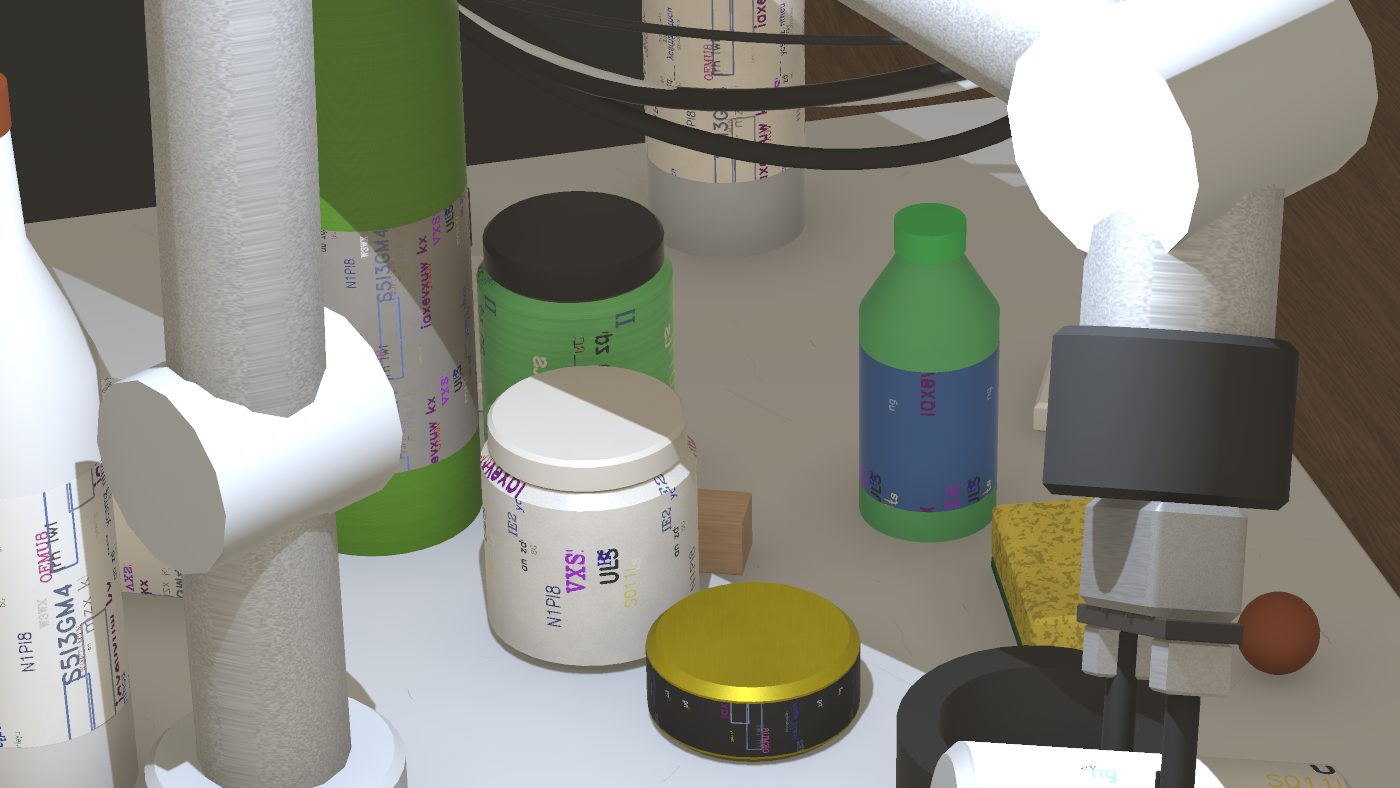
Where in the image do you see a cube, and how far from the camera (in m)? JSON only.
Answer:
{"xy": [724, 530], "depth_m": 1.865}

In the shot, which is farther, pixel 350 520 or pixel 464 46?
pixel 464 46

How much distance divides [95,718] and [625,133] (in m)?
1.484

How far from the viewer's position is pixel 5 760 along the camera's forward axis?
1.706 meters

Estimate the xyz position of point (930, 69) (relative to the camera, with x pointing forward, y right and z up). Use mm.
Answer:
(1928, 99, 140)

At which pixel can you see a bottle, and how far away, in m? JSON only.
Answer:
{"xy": [928, 385], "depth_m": 1.857}

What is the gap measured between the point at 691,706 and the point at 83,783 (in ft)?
0.777

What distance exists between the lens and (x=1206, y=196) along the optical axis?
51.43 inches

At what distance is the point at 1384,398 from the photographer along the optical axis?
333.2 cm

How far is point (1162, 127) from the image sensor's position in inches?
51.26

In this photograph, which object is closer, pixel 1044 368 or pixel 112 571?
pixel 112 571

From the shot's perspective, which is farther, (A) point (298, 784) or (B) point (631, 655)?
(B) point (631, 655)

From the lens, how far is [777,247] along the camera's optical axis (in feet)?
6.980

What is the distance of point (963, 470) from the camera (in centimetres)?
188.1

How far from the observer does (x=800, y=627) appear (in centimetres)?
177.5

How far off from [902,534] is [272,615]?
1.158 feet

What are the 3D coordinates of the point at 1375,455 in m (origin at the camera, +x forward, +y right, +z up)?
(3.261, 0.492, -0.045)

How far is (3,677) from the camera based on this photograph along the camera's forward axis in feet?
5.533

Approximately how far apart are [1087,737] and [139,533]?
37.6 centimetres
